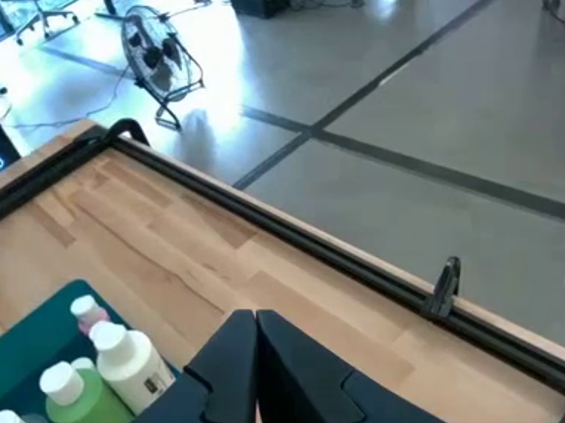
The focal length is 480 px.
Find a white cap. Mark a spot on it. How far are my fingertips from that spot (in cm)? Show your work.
Where the fingertips would meet: at (264, 334), depth ≈ 10.9 cm
White cap: at (61, 380), depth ≈ 37.2 cm
Ahead = object depth - fingertip depth = 37.2 - 10.9 = 26.3 cm
Right of the fingertips ≈ -13.2 cm
Down from the fingertips ≈ 8.1 cm
Total distance = √(ahead² + right² + down²) = √(26.3² + (-13.2)² + 8.1²) = 30.5 cm
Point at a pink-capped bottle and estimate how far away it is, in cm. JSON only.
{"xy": [88, 309], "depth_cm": 51.1}
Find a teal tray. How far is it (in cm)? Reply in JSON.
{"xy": [45, 342], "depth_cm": 60.1}
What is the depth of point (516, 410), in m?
0.414
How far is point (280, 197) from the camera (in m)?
2.111
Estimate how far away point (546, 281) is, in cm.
145.7
